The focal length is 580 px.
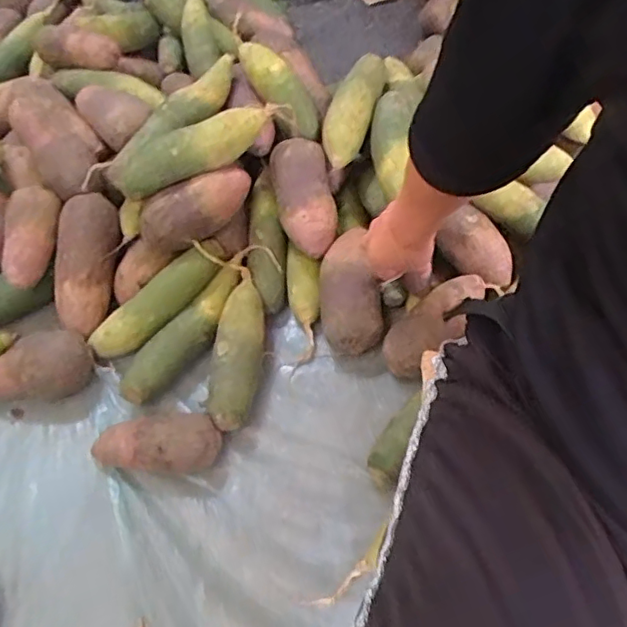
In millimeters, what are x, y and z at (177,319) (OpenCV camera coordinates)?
(-168, 7, 717)

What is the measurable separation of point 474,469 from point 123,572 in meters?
0.462

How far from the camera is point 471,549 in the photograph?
269 millimetres

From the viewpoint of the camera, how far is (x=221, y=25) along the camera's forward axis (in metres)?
1.027

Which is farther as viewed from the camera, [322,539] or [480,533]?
[322,539]

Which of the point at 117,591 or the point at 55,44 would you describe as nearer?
the point at 117,591

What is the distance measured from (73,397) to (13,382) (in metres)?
0.072

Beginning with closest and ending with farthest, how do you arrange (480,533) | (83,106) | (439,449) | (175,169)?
(480,533) → (439,449) → (175,169) → (83,106)

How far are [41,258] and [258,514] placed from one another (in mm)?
411

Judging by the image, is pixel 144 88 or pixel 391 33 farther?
pixel 391 33

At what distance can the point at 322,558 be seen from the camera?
0.604 meters

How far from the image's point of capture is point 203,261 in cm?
72.4

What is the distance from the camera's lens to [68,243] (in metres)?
0.721

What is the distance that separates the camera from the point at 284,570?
0.599 m

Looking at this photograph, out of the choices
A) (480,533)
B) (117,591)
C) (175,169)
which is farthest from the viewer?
(175,169)

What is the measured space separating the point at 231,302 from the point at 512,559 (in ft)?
1.678

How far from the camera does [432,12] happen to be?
3.307ft

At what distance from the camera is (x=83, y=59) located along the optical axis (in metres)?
0.906

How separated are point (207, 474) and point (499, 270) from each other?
0.407 m

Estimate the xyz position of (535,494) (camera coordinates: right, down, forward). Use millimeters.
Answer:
(106, 87, 276)

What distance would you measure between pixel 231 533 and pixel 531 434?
0.420 meters

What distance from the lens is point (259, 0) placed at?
1156 millimetres

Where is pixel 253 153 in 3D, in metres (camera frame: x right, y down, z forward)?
(-0.079, -0.210, 0.757)
